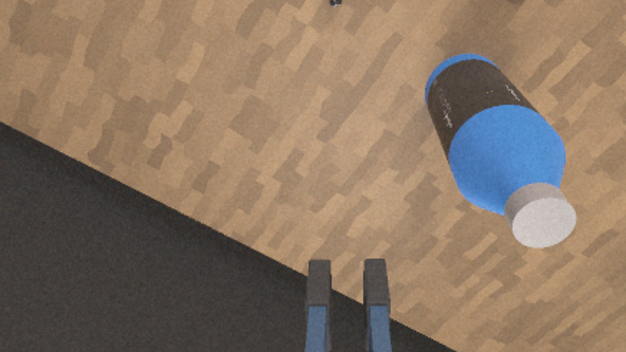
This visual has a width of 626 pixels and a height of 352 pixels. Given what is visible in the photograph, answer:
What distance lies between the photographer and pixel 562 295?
47.2 cm

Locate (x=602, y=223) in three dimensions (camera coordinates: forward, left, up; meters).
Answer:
(0.421, -0.278, -0.045)

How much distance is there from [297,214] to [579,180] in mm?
262

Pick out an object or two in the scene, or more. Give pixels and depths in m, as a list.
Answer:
- bottle (500, 148): 0.237 m

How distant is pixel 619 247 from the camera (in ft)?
1.425

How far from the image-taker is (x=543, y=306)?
0.482m

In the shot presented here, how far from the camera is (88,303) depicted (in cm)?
39.3

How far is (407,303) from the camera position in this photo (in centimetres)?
49.3

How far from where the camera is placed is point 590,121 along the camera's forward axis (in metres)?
0.368

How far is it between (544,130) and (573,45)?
145 mm

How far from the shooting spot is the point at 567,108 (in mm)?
363

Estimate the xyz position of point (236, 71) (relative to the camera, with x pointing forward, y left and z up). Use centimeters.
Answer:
(37.0, 6.2, 8.6)

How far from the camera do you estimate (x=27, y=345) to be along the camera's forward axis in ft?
1.141
